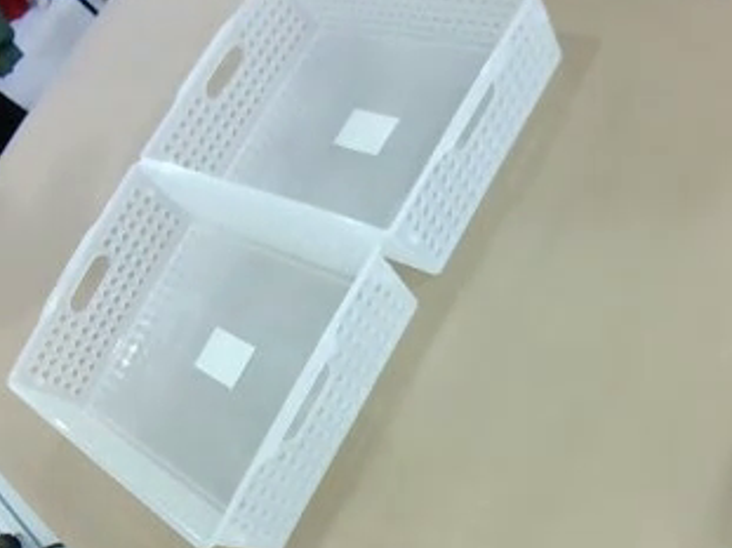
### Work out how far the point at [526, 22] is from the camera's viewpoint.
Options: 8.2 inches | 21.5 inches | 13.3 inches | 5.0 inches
21.5 inches

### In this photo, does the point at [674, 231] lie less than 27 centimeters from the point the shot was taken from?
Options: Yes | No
No

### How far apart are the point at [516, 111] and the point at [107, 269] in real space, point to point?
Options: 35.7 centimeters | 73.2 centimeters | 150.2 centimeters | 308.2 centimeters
35.7 centimeters

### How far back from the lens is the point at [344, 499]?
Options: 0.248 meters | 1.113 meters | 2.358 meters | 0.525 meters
0.525 meters

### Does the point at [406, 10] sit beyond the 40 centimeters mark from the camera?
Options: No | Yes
Yes

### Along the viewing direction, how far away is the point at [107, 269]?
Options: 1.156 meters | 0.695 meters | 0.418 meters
0.695 meters

